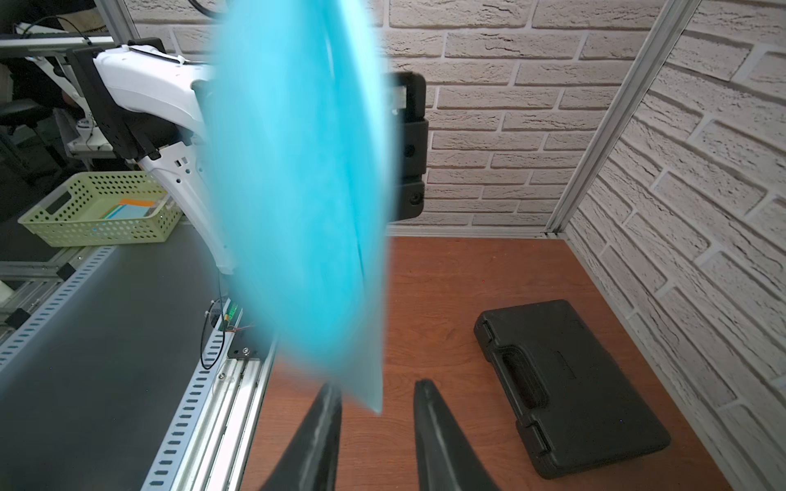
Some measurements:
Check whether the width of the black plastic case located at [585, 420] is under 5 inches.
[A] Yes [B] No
B

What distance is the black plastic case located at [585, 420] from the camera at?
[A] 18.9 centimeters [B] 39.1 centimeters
B

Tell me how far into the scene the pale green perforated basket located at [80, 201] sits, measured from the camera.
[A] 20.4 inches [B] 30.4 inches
B

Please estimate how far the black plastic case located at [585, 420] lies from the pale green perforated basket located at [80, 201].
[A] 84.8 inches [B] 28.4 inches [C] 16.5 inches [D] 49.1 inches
D

